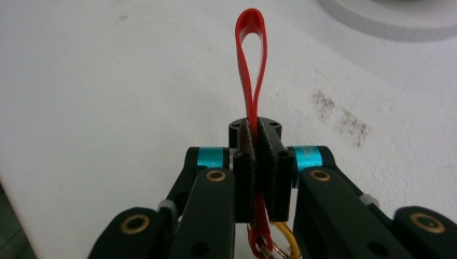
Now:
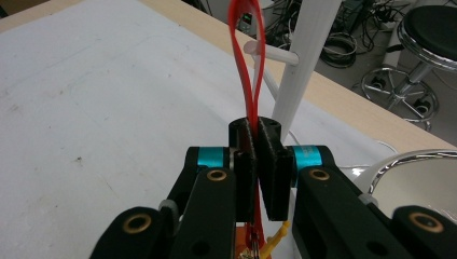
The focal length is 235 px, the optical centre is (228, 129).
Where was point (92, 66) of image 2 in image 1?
out of view
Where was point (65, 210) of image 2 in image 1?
out of view
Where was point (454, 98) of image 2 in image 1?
out of view
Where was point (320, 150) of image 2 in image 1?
on the gripper
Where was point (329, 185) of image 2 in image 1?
on the gripper
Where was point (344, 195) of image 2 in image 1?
on the gripper
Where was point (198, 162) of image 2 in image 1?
on the gripper
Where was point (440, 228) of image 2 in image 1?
on the gripper
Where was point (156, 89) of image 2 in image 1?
out of view
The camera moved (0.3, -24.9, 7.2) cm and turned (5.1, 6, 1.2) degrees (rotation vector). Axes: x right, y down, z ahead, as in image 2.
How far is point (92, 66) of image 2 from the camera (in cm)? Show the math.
Match in image 1: out of view, so can't triangulate
Depth ≈ 33.8 cm
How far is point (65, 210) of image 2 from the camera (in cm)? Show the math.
Match in image 1: out of view, so can't triangulate
Depth ≈ 22.4 cm
